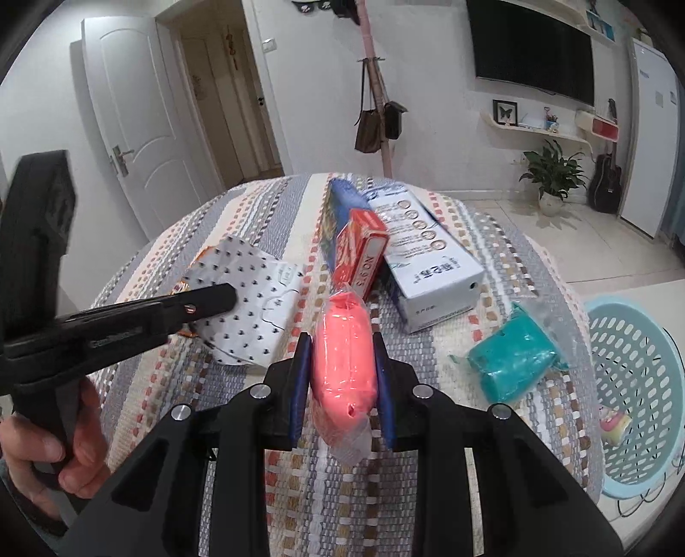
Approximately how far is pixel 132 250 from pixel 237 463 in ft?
5.561

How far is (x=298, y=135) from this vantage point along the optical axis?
5.105ft

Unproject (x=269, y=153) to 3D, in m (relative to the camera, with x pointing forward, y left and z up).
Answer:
(2.998, 0.923, 1.585)

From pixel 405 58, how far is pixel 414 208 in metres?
1.584

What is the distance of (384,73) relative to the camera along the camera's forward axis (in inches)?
47.76

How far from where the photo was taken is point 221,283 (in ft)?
0.525

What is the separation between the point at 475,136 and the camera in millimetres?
1394

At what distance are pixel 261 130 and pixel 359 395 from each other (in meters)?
3.458

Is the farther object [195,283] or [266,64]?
[266,64]

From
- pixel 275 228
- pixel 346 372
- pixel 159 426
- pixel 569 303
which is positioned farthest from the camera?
pixel 275 228

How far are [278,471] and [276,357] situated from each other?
0.074 meters

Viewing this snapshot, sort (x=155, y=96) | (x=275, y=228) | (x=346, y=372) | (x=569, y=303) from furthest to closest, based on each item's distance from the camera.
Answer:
(x=155, y=96), (x=275, y=228), (x=569, y=303), (x=346, y=372)

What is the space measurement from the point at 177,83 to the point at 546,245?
289.7 cm

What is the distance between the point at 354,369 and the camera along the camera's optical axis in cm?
9.2

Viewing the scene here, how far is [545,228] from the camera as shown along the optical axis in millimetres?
1329

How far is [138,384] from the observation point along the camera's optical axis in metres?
0.162

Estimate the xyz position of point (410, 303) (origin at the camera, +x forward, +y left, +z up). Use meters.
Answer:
(0.142, -0.037, -0.014)

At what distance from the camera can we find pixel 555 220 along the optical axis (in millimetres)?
1371

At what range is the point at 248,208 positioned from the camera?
33.5 centimetres

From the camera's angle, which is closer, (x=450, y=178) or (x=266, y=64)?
(x=266, y=64)

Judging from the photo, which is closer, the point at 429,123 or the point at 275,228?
the point at 275,228

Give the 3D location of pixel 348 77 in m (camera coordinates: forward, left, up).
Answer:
(1.257, -0.036, 1.216)

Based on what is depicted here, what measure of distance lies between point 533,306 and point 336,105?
1669 mm
